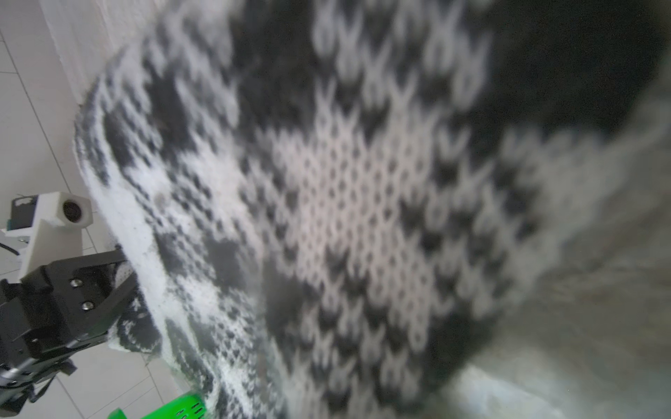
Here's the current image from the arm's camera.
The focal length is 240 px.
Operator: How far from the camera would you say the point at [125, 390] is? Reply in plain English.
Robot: The camera depth at the point at [125, 390] is 559 millimeters.
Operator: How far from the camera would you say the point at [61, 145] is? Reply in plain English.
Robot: The camera depth at the point at [61, 145] is 412 millimeters.
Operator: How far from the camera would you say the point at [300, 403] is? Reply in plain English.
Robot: The camera depth at the point at [300, 403] is 65 millimeters.
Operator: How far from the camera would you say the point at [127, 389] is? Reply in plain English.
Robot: The camera depth at the point at [127, 389] is 562 millimeters.
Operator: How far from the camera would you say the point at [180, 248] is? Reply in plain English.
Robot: The camera depth at the point at [180, 248] is 113 millimeters.
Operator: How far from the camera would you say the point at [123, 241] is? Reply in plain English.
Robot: The camera depth at the point at [123, 241] is 155 millimeters.
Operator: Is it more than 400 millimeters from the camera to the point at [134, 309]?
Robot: no
